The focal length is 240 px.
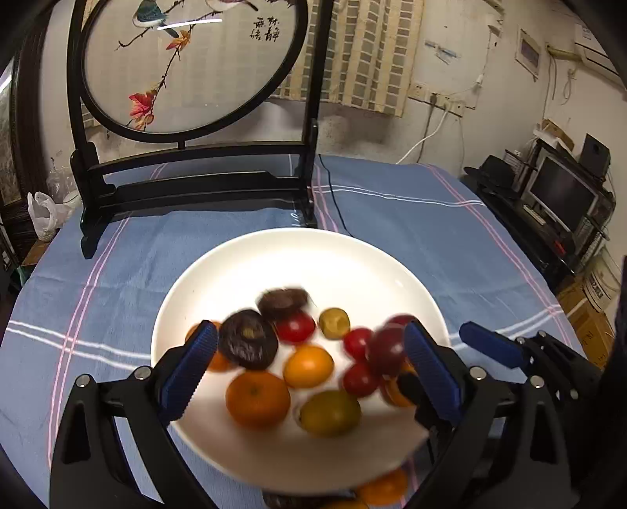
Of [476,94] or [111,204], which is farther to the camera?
[476,94]

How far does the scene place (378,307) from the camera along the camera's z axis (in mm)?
236

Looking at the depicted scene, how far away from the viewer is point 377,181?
47.3 cm

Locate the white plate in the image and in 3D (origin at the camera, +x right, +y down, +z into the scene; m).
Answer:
[313, 259], at (0.004, 0.001, 0.268)

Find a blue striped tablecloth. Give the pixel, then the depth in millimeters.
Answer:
(411, 234), 356 millimeters

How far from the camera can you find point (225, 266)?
0.238 m

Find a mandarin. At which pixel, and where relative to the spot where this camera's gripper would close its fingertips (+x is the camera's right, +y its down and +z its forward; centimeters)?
(257, 399), offset (-3.3, 5.4, 0.0)

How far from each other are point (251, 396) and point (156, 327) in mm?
99

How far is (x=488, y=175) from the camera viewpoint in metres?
0.871

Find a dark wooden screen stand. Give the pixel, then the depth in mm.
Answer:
(188,183), 295 mm

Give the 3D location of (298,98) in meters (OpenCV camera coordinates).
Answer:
(-0.043, -0.569, 0.727)

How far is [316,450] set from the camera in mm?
135

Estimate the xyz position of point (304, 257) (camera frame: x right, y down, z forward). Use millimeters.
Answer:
(-6, -1, 268)

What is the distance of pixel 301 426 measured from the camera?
0.148 m

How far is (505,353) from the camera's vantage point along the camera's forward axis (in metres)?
0.112

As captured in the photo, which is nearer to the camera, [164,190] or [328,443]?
[328,443]

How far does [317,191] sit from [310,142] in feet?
0.444

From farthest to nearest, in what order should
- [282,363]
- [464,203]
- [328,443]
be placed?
[464,203] → [282,363] → [328,443]

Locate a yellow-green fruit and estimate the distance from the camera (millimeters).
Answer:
[329,411], 131 millimeters

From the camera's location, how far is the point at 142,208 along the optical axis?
11.60 inches

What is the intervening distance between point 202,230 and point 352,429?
0.293m

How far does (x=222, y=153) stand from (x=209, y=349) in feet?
0.848
